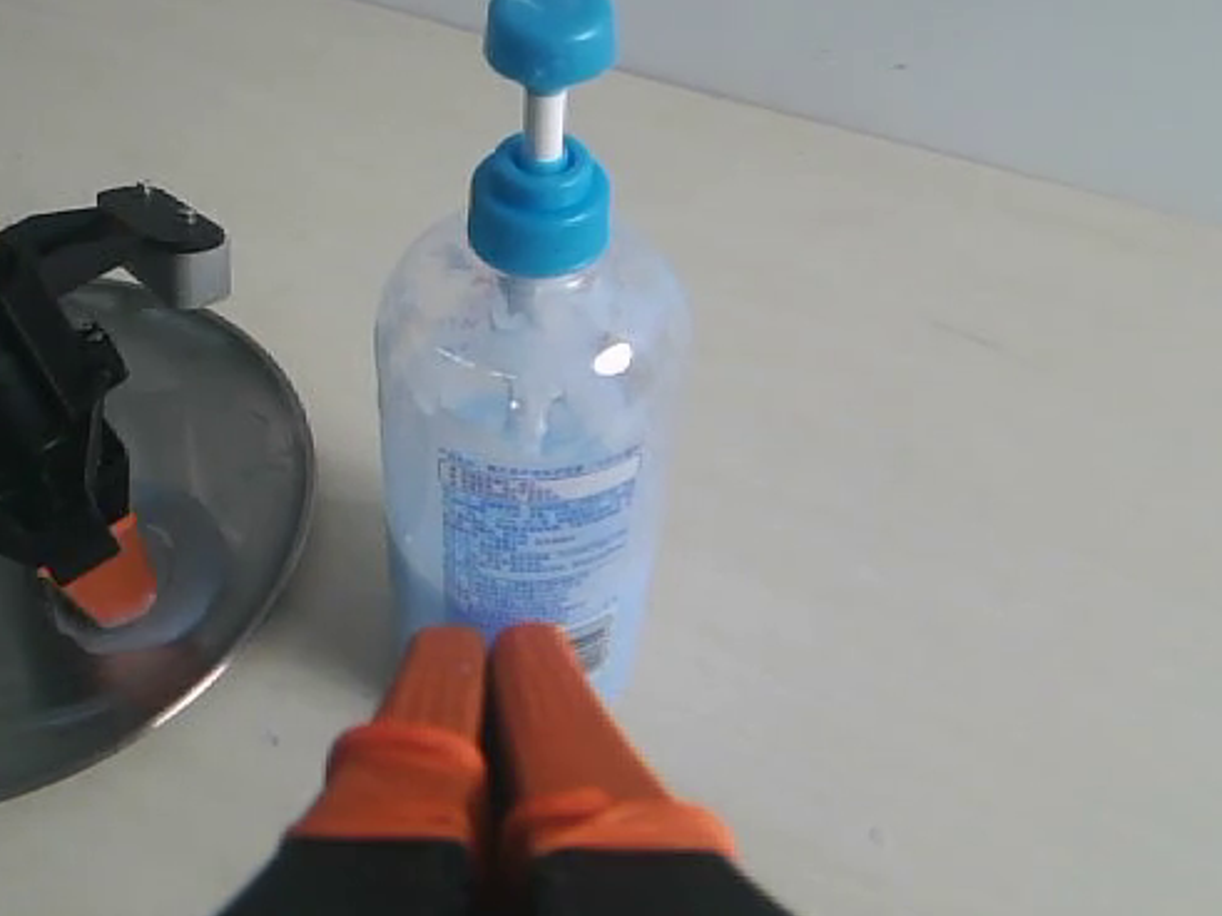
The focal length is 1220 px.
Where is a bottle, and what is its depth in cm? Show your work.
Pixel: (533, 327)
Edge pixels: (391, 279), (688, 328)
Size in the image = sqrt((688 - 391)^2 + (328 - 279)^2) = 301 px
True size ≈ 8.1 cm
Distance = focal length * true size / size in the image = 1220 * 8.1 / 301 = 32.8 cm
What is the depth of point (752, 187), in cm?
64.9
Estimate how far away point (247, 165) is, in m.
0.66
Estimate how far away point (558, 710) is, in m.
0.10
